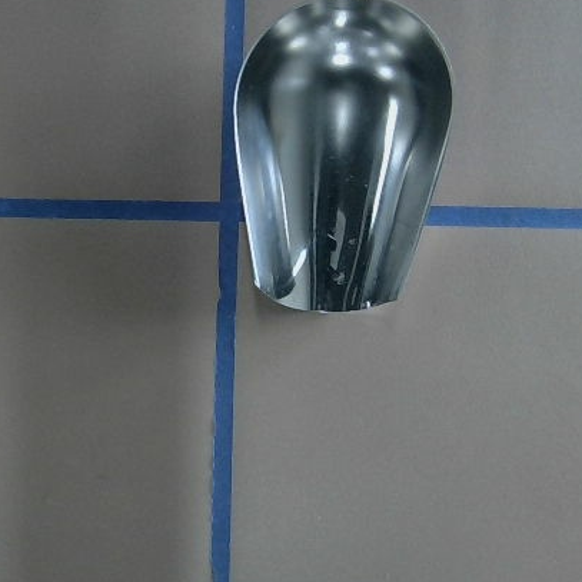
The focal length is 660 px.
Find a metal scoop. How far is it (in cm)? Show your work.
Location: (345, 156)
Edge pixels: (233, 105), (451, 105)
Apparent size = 451 − 233 = 218 px
Real size ≈ 10.2 cm
Depth = focal length × real size / apparent size = 660 × 10.2 / 218 = 30.9 cm
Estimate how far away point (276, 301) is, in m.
0.333
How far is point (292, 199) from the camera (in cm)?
32.0
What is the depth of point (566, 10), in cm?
33.4
